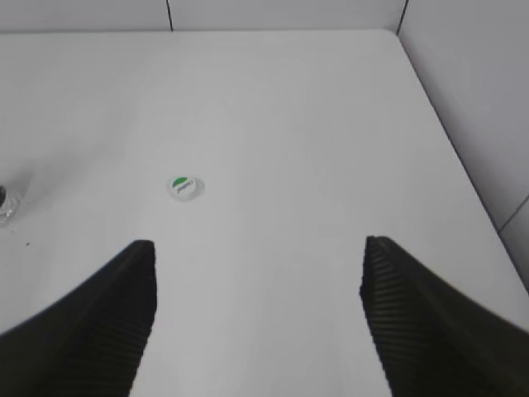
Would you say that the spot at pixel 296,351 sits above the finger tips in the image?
no
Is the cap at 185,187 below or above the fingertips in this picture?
above
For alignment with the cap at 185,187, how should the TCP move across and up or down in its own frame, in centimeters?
left 8.4 / down 12.5
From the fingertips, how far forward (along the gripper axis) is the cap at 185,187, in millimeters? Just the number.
329
